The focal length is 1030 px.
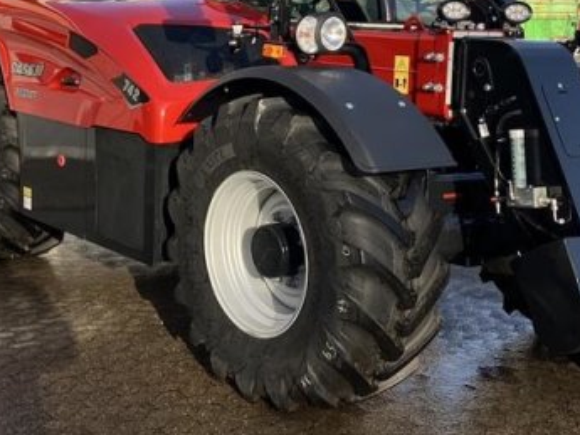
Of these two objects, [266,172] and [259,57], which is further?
[259,57]

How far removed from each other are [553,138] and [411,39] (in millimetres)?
872

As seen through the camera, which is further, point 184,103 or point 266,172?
point 184,103

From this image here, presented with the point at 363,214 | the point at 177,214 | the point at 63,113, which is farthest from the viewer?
the point at 63,113

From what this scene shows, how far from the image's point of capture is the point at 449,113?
4.50 metres

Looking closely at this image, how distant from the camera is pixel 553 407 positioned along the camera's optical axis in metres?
4.43

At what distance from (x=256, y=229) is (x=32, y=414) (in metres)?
1.15

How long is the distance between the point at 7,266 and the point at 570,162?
3.78m

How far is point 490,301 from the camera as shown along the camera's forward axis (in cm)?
590

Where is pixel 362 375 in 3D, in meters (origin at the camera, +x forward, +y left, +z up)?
(3.73, -0.24, -0.54)

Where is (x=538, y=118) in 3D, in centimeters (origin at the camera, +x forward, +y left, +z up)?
(410, -94, 39)

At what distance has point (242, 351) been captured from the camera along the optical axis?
163 inches

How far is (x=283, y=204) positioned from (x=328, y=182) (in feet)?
1.74

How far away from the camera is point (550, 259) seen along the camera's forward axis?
3809 mm

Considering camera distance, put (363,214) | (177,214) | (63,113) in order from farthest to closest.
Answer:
(63,113) → (177,214) → (363,214)

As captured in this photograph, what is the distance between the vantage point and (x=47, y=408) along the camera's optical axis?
416cm

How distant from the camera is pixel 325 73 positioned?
4037 millimetres

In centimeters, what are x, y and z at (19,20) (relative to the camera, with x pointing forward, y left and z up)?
(596, 161, 117)

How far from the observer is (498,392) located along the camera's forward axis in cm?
456

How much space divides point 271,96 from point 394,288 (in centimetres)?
95

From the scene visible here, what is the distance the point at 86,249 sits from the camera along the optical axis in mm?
6967

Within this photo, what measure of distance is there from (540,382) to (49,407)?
6.84 ft

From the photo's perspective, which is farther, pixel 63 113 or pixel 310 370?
pixel 63 113
